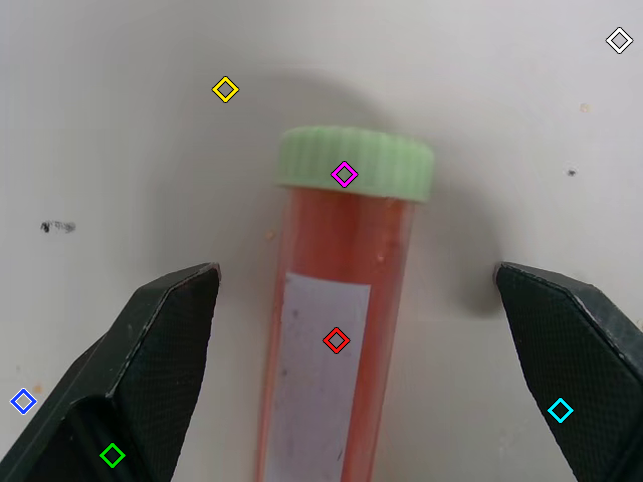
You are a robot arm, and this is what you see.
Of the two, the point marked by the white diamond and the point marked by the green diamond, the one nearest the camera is the point marked by the green diamond.
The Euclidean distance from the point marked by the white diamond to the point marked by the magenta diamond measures 7.7 cm.
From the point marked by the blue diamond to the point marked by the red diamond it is 10.2 cm.
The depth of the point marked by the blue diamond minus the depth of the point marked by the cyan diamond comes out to 4.3 cm.
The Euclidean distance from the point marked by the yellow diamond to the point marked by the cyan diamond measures 10.3 cm.
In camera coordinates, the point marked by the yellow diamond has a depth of 10.1 cm.
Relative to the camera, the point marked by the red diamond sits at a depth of 8.5 cm.
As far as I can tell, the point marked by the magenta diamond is 7.9 cm from the camera.
